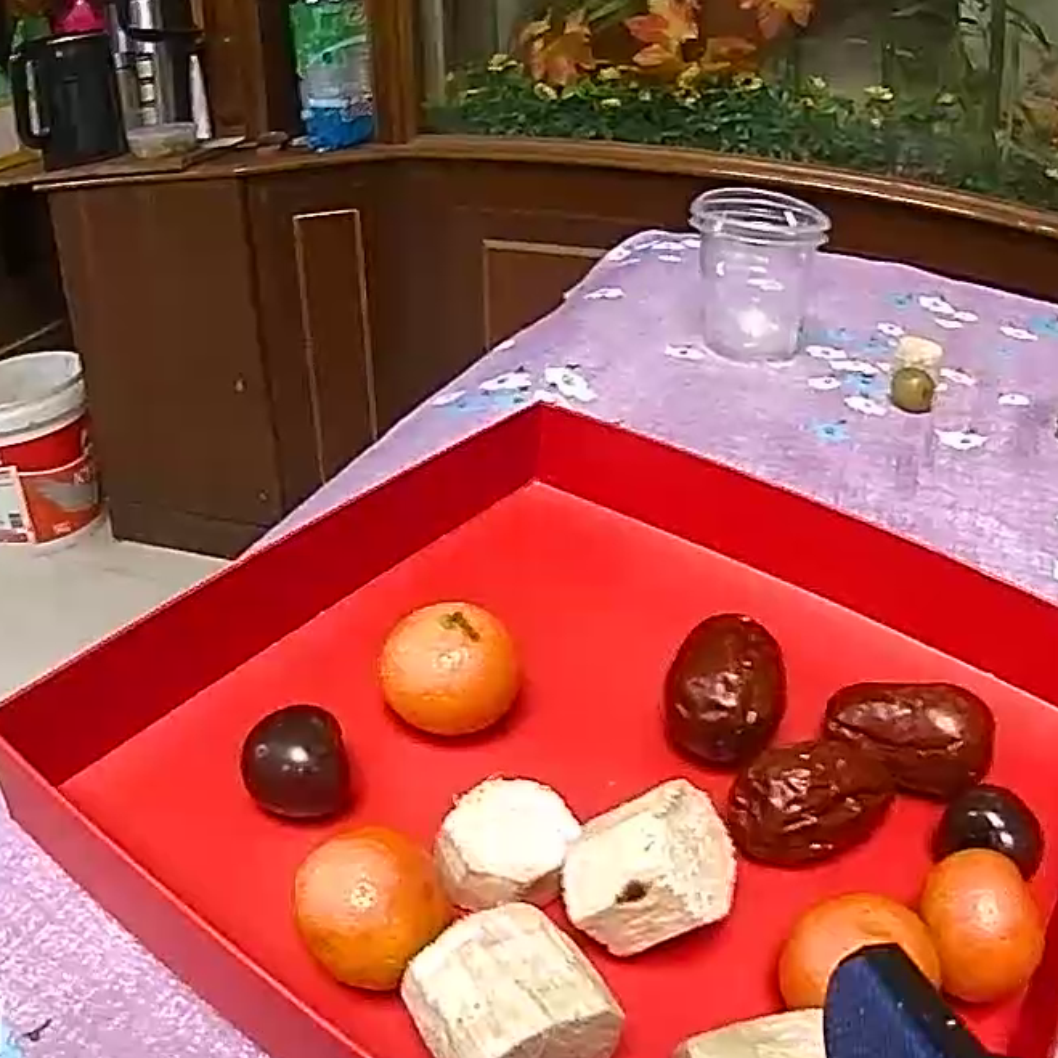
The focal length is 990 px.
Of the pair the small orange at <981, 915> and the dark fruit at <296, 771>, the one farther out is the dark fruit.
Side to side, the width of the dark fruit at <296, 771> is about 2.5 centimeters.
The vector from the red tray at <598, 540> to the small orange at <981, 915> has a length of 19.6 centimeters.
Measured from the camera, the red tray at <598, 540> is 33.8 centimeters away.
